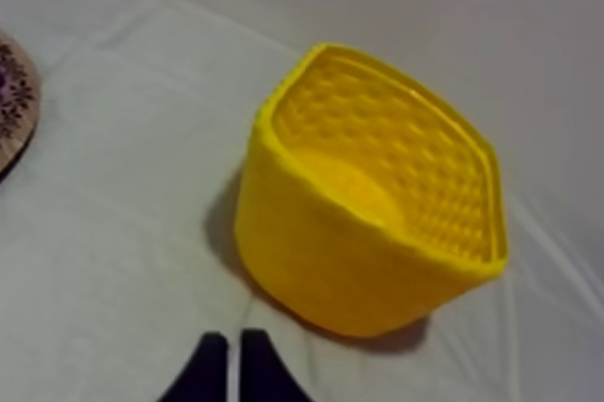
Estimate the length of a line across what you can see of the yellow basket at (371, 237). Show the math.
Real size ≈ 15.6 cm
Edge pixels: (255, 123), (476, 285)
Size in pixels = √((476 - 255)² + (285 - 123)²) = 274 px
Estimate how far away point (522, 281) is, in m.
0.48
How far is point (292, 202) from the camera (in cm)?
28.3
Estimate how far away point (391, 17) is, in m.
0.58
